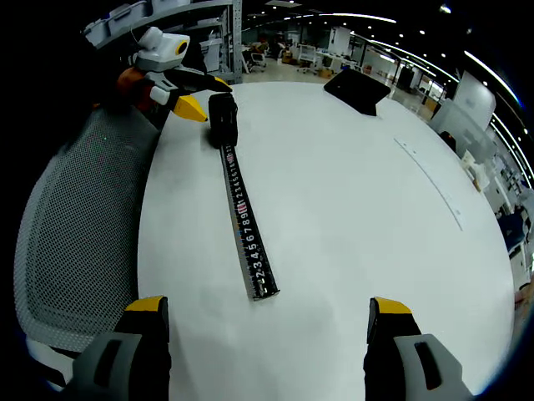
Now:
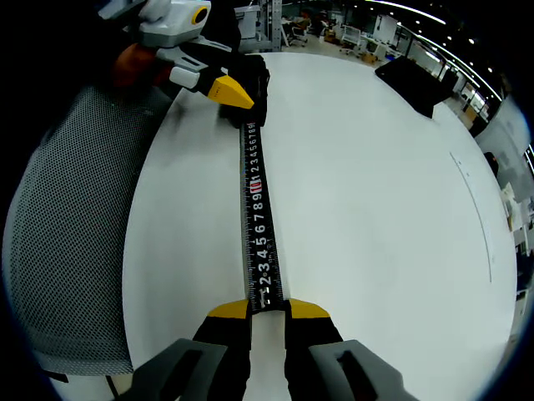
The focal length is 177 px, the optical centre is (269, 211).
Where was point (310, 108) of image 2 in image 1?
[271, 127]
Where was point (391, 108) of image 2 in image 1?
[337, 114]
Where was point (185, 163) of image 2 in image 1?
[183, 176]
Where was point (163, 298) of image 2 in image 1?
[177, 272]
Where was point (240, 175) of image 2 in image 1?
[226, 177]
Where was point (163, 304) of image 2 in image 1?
[176, 277]
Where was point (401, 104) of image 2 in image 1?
[347, 109]
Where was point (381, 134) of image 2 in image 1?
[328, 136]
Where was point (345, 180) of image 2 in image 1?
[301, 170]
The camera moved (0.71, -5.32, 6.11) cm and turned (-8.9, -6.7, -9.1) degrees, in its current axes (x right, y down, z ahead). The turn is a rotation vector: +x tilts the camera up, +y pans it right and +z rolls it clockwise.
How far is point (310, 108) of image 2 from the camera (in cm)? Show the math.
Match in image 1: (271, 127)
Lens distortion: too large to triangulate
Estimated depth ≈ 21.7 cm
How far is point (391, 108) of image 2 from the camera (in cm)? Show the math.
Match in image 1: (337, 114)
Lens distortion: too large to triangulate
Estimated depth ≈ 23.5 cm
